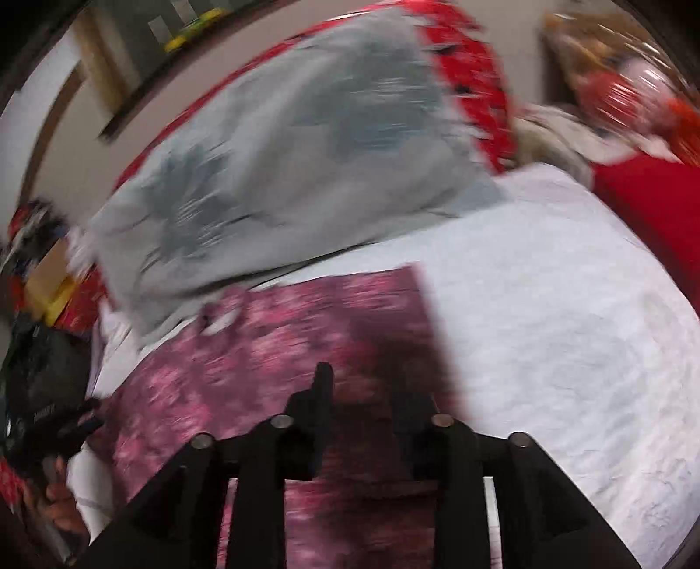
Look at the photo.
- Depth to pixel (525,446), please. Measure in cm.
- around 6.1 cm
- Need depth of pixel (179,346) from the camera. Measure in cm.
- around 29.1 cm
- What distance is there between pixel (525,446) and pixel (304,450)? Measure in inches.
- around 2.7 in
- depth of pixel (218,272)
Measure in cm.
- around 31.8 cm
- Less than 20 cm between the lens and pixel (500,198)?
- no
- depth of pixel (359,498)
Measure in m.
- around 0.133 m
